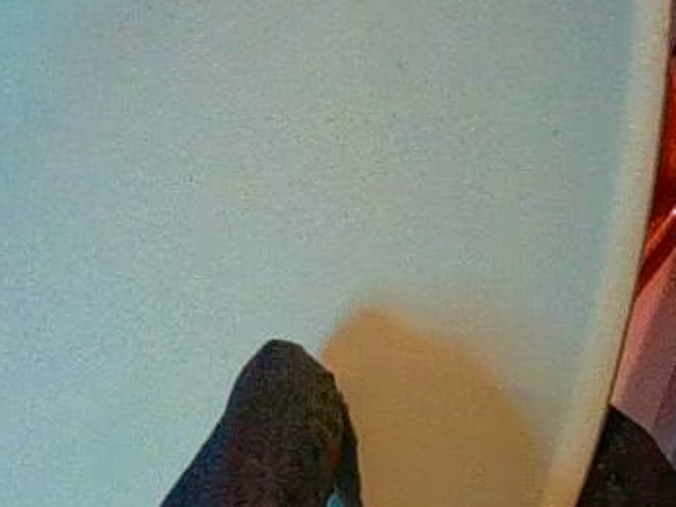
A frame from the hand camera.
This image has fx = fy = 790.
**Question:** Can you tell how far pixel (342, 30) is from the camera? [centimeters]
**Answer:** 12.6 cm

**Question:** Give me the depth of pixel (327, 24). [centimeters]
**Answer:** 12.9 cm

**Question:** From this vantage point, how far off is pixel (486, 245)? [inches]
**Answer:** 3.6 in

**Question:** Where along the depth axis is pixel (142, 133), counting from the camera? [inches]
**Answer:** 6.4 in

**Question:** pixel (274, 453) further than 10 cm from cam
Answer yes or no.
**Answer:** no

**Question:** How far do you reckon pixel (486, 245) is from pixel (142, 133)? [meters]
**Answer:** 0.093 m

